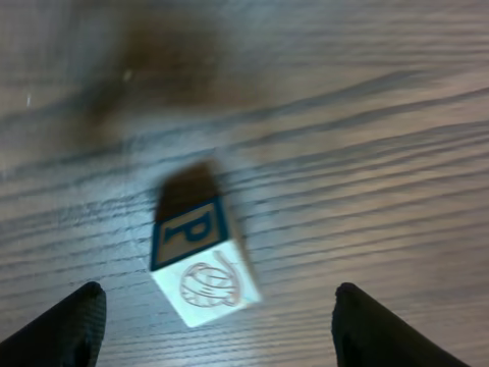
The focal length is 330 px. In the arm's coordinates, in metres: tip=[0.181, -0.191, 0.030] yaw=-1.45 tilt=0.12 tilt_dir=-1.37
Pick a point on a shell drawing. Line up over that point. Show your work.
Shell drawing: at (210, 286)
Where the gripper would land: (207, 272)
Offset right in the picture ≈ 0.001 m
Offset up in the picture ≈ -0.006 m
Picture right, in the arm's axes = (cos(yaw), sin(yaw)) = (cos(-1.45), sin(-1.45)) = (0.121, -0.993)
Picture up, in the arm's axes = (-sin(yaw), cos(yaw)) = (0.993, 0.121)
Move = offset right × picture right + offset up × picture up = 0.001 × (0.121, -0.993) + (-0.006) × (0.993, 0.121) = (-0.006, -0.002) m
Target = tip + move = (0.181, -0.191) + (-0.006, -0.002) = (0.175, -0.193) m
Distance to move = √((-0.006)² + (-0.002)²) = 0.006 m
Lined up before moving (within 0.02 m)? 0.006 < 0.02, so yes
